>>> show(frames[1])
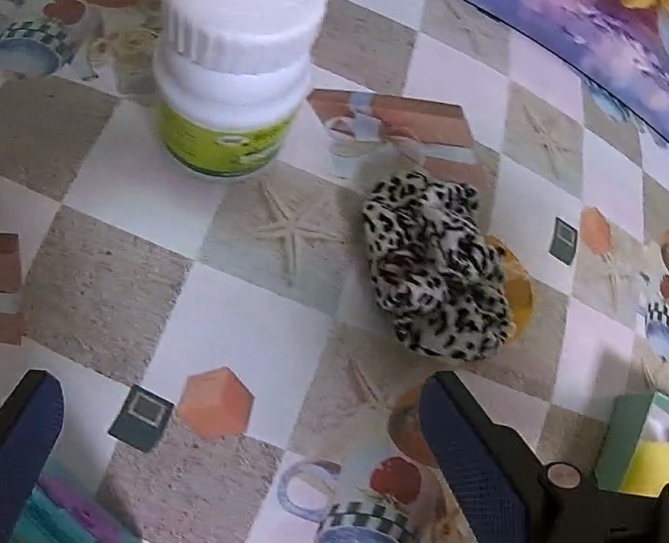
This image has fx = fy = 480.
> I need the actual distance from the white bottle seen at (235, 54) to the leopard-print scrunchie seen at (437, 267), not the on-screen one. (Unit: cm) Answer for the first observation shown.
11.1
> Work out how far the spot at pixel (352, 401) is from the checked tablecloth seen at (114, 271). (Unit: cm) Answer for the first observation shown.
11.9
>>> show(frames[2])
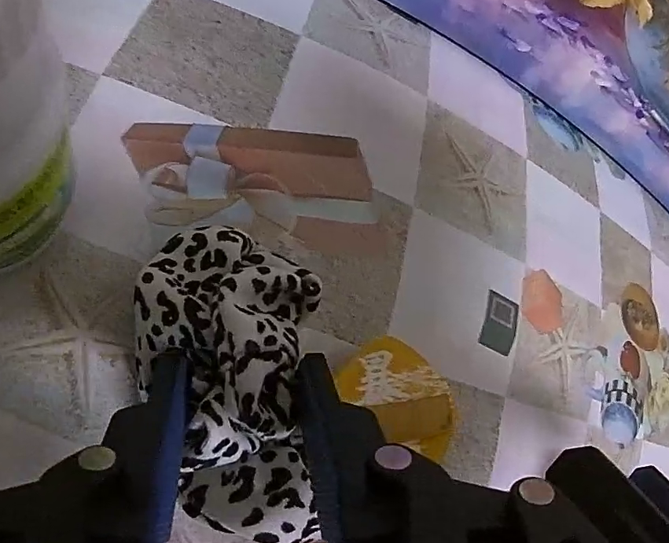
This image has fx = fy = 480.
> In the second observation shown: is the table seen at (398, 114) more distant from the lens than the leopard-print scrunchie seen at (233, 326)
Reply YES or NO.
YES
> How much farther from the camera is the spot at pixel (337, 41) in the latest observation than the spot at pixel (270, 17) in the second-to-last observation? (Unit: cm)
8.4
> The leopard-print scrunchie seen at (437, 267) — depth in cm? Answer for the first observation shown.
19.0
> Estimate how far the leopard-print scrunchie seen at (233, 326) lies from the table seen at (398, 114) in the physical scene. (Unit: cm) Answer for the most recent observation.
13.8
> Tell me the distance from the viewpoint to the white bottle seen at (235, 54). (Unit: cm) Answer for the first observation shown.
12.6
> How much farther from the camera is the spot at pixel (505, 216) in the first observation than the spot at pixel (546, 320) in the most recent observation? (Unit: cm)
3.9
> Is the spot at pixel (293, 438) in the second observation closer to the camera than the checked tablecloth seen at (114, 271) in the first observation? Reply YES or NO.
YES
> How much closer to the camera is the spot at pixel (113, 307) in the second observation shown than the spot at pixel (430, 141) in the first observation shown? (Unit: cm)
11.5
